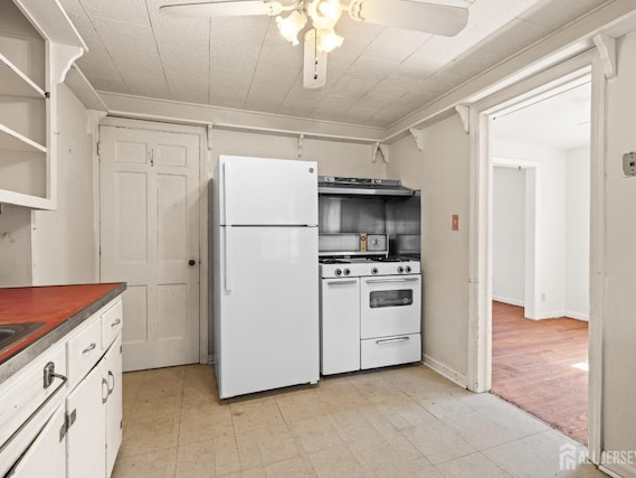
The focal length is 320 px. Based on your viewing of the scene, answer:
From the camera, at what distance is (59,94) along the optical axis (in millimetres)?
2045

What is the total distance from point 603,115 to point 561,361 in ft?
7.80

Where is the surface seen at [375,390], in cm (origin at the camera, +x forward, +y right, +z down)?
(248, 44, 116)

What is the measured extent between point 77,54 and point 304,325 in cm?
212

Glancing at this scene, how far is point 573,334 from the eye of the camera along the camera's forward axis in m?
3.75

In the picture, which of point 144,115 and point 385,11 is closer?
point 385,11

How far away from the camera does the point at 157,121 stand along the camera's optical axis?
2.83m

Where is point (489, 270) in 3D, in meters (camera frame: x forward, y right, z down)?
(2.43, 1.29, 0.24)

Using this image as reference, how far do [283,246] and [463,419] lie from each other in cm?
166

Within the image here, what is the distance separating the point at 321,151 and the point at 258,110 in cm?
75

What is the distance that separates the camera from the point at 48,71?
160cm

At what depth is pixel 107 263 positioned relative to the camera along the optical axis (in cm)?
274

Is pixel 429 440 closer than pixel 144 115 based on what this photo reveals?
Yes

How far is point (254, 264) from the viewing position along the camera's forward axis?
92.0 inches

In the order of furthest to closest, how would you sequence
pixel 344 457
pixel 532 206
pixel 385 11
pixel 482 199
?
1. pixel 532 206
2. pixel 482 199
3. pixel 344 457
4. pixel 385 11

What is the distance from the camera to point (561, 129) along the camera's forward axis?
359cm

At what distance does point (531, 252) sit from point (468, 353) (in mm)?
2709

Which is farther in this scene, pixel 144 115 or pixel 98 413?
pixel 144 115

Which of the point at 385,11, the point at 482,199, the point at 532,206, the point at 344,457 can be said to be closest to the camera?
the point at 385,11

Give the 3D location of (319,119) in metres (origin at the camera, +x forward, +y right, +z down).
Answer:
(3.29, 0.01, -1.22)

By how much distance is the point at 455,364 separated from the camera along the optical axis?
263 centimetres

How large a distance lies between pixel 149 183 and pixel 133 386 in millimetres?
1671

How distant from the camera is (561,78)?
6.14 ft
